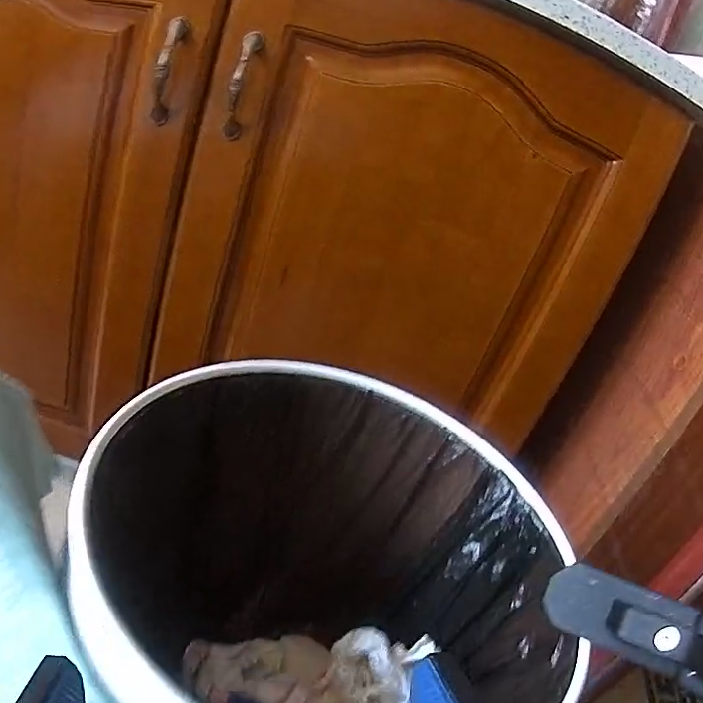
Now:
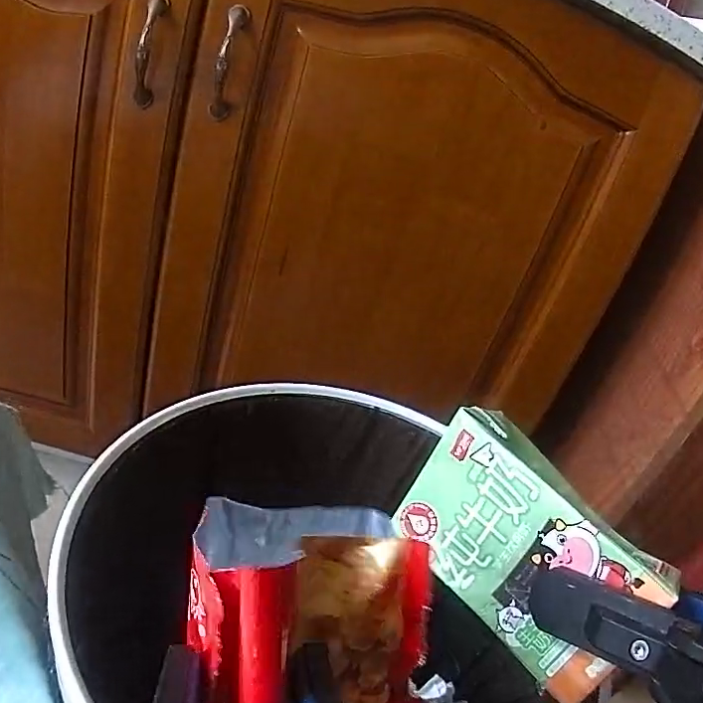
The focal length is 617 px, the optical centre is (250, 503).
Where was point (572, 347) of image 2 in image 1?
[557, 368]
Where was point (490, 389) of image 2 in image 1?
[478, 408]
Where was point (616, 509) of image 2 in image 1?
[599, 524]
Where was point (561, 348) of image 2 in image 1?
[547, 369]
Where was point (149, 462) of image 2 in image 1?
[158, 427]
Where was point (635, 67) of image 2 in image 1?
[622, 99]
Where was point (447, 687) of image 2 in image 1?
[435, 652]
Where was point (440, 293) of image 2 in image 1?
[433, 313]
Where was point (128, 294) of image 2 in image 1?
[134, 305]
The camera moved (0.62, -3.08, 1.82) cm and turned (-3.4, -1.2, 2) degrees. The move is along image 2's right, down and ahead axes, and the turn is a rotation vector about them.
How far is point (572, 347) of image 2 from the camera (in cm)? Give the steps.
Match in image 1: (557, 368)
Lens distortion: too large to triangulate
Estimated depth ~ 54.5 cm
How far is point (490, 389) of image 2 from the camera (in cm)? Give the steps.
Match in image 1: (478, 408)
Lens distortion: too large to triangulate
Estimated depth ~ 60.5 cm
